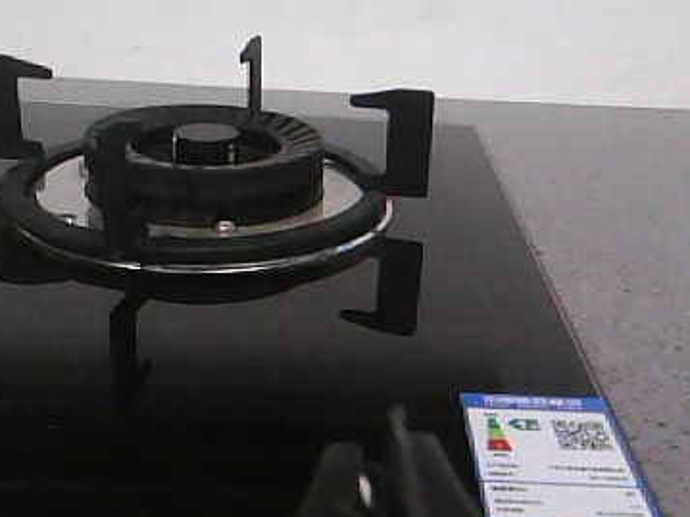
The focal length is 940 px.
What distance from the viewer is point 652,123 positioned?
664 millimetres

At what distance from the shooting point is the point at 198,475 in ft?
0.834

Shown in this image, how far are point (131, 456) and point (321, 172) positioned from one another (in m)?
0.205

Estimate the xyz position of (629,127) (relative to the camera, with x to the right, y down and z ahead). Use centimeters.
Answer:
(19.6, -9.0, 64.9)

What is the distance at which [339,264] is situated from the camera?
15.31 inches

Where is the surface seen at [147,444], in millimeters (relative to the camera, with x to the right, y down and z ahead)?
(-55, 52, 266)

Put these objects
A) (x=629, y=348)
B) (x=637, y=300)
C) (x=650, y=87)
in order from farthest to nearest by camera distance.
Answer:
(x=650, y=87)
(x=637, y=300)
(x=629, y=348)

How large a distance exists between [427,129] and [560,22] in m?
0.315

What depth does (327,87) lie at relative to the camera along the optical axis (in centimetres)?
70.6

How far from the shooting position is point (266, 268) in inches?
14.72

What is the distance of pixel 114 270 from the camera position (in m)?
0.369

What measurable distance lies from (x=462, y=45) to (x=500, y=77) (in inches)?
1.51

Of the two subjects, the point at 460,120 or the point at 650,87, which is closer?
the point at 460,120

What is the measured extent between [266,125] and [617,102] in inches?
13.60

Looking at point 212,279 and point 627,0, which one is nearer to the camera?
point 212,279

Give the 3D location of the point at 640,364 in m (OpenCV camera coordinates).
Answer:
(0.105, 0.038, 0.335)

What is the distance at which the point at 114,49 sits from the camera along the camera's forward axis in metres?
0.695

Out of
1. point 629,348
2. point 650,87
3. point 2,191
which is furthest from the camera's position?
point 650,87

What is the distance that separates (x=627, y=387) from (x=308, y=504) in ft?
0.804

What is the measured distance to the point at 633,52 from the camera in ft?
2.278

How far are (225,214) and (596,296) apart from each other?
157 mm

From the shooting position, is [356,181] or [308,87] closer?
[356,181]

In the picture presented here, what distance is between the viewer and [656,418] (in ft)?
0.990
